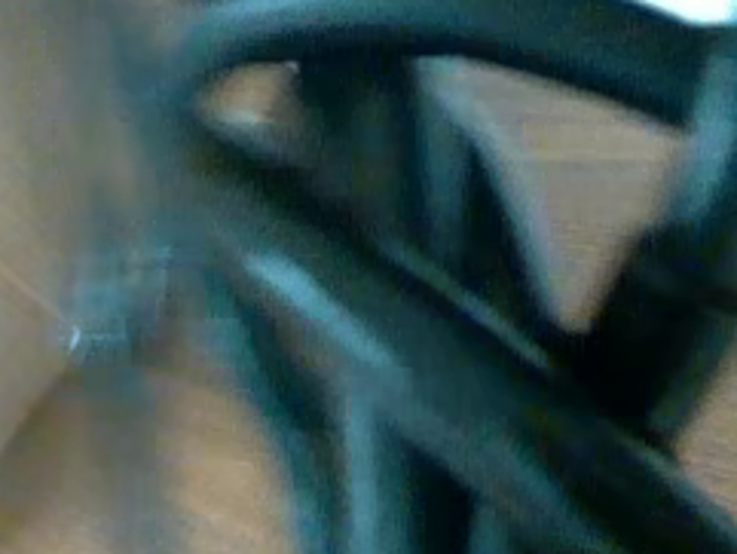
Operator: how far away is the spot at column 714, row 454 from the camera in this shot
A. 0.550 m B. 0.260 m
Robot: A
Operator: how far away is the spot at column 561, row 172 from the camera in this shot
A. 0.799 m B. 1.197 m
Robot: A
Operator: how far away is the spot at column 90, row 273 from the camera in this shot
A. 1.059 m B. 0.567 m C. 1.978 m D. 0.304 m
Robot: A
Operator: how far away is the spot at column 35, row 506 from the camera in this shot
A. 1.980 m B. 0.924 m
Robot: B
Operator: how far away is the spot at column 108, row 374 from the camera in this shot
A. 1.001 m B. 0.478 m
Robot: A
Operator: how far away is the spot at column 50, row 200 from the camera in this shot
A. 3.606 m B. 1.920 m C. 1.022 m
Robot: C
